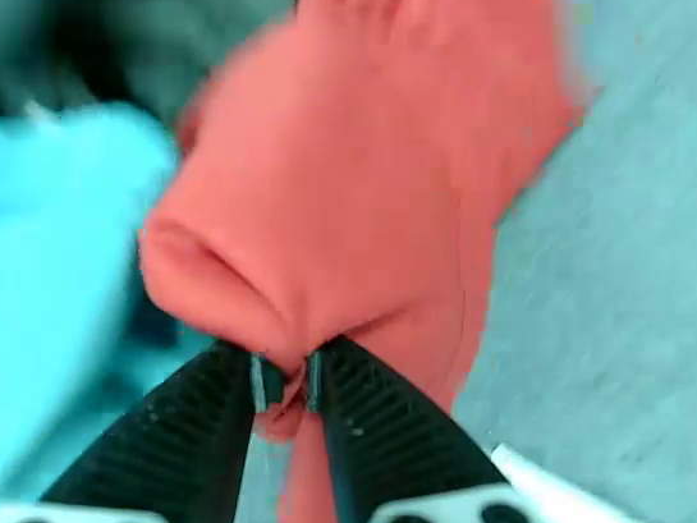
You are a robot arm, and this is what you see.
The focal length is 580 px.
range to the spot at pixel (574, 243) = 25.6cm
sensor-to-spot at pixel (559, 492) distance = 26.0cm
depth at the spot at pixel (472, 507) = 8.0cm
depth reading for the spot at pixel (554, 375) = 25.8cm
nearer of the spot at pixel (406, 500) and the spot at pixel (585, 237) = the spot at pixel (406, 500)
